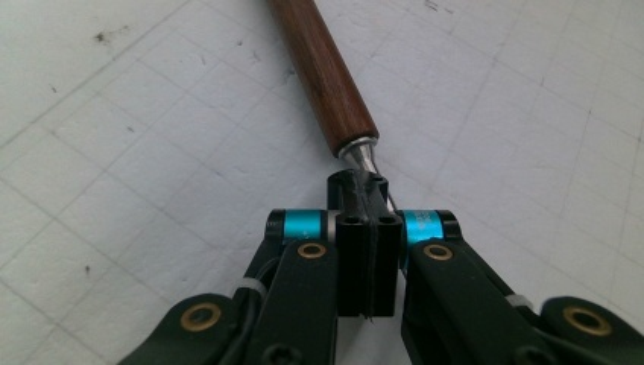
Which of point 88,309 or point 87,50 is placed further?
point 87,50

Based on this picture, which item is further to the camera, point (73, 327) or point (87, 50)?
point (87, 50)

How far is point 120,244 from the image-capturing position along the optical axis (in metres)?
0.098

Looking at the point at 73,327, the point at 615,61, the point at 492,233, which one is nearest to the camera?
the point at 73,327

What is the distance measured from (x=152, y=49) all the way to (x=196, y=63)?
0.018 meters

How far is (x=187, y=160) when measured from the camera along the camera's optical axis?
11.2cm

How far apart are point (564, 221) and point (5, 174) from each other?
0.192 metres

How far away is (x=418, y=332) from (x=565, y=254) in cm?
8.4

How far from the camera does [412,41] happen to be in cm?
14.9

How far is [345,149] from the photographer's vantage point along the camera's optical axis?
9.5 cm

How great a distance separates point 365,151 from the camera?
9.4 cm

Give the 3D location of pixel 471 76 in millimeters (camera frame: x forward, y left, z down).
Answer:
(145, -66, -47)

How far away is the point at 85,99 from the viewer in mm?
115

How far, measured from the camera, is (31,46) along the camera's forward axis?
0.396 feet

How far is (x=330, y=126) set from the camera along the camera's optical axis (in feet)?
0.311

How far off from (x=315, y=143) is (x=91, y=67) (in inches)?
3.43

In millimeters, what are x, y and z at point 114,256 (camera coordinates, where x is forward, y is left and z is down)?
(97, 61, 22)
